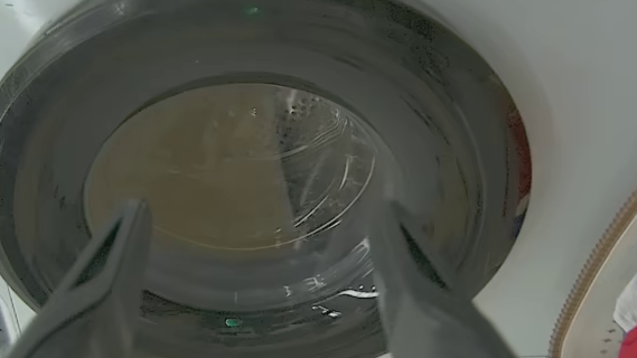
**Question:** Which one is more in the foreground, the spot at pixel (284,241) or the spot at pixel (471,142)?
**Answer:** The spot at pixel (471,142).

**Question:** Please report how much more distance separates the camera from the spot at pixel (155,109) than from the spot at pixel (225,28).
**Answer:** 73 mm.

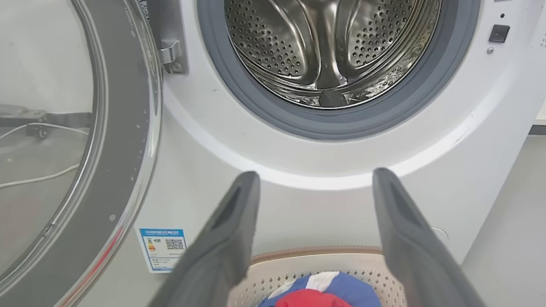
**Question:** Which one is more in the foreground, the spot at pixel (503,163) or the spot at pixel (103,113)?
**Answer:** The spot at pixel (103,113).

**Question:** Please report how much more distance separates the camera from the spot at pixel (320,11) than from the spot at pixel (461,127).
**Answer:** 284 mm.

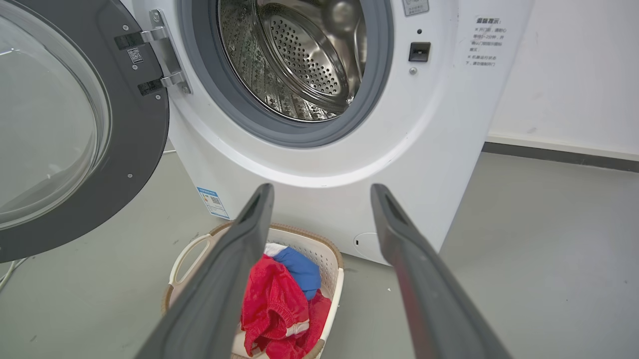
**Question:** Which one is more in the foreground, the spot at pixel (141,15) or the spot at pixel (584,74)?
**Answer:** The spot at pixel (141,15).

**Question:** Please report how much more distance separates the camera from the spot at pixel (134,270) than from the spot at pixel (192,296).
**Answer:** 588 mm.

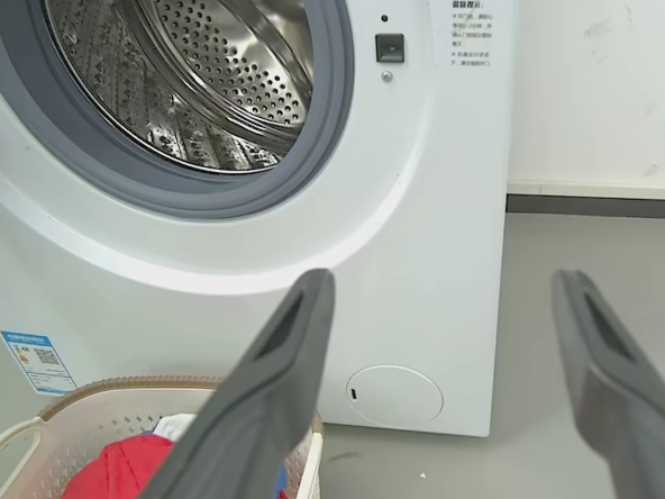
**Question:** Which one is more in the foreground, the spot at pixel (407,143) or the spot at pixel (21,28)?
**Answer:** The spot at pixel (407,143).

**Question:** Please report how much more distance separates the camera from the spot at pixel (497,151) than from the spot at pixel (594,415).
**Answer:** 358 mm.

